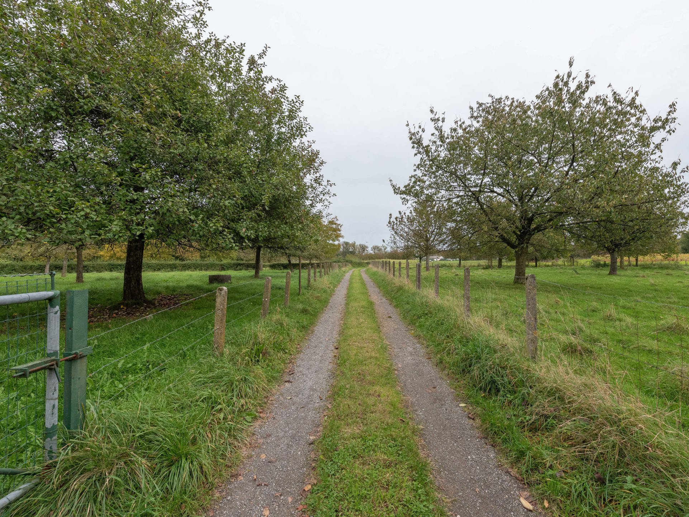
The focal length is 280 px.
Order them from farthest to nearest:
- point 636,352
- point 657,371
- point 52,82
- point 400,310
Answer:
point 400,310
point 52,82
point 636,352
point 657,371

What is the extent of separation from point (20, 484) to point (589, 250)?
942 inches

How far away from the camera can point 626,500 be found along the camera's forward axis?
2.31m

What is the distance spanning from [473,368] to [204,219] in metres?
7.62

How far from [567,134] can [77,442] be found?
1885cm

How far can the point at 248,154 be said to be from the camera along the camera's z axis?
9.52 metres

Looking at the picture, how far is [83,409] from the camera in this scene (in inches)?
113

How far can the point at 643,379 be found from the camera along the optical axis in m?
4.29

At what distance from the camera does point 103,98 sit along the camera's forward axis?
8.07 meters

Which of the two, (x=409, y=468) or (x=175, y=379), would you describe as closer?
(x=409, y=468)

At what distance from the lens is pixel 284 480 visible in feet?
9.66

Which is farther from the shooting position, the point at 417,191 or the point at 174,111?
the point at 417,191

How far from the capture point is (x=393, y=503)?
8.32 ft

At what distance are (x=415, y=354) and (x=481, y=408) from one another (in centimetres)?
239

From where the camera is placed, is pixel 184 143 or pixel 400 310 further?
pixel 400 310

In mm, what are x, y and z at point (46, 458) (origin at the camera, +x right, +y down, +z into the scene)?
(-2579, 1740, 2599)

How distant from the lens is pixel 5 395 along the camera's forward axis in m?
4.32

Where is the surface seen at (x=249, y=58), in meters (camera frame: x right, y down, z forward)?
(-3.58, -7.67, 11.04)

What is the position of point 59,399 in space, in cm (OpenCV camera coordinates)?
(-416, 207, 438)

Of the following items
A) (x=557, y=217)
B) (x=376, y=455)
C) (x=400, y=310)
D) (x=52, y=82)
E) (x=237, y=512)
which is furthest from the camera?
(x=557, y=217)

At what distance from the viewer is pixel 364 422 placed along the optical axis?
3720 millimetres

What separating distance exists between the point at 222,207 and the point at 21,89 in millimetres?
4650

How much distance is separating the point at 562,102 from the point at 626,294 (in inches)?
377
